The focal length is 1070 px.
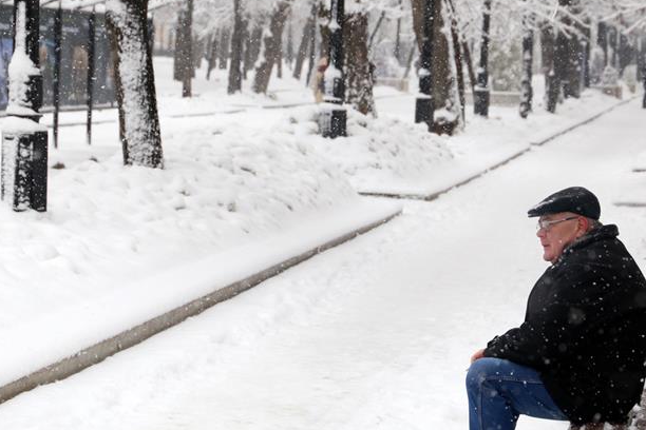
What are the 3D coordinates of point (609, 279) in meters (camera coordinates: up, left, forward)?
(-0.28, -1.24, 4.61)

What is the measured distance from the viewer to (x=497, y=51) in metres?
51.8

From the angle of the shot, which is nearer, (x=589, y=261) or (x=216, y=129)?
(x=589, y=261)

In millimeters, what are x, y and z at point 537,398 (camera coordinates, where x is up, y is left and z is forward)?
(-838, -977, 4827)

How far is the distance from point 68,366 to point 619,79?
6631cm

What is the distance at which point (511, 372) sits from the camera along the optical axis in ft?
15.8

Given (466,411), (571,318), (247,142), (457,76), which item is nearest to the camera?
(571,318)

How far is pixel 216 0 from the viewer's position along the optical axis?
59.2 meters

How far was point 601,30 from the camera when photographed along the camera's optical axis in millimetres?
66377

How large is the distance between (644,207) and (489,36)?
50.5 ft

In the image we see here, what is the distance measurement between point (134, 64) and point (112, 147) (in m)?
8.79

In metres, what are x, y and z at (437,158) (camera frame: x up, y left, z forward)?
(1.14, -2.31, 21.48)

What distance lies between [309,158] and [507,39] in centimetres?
2961

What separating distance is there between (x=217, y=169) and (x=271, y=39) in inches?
1319

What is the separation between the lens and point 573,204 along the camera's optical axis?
4848 mm

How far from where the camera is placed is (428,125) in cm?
2442

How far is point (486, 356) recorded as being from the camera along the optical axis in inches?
195

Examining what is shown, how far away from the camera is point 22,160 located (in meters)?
9.53

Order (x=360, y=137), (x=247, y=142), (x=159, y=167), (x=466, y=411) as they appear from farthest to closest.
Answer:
(x=360, y=137) → (x=247, y=142) → (x=159, y=167) → (x=466, y=411)

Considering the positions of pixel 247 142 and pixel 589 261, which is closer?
pixel 589 261

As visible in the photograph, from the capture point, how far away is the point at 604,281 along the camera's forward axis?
4607 mm

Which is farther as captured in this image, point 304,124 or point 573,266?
point 304,124

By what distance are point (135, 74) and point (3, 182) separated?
9.79 ft
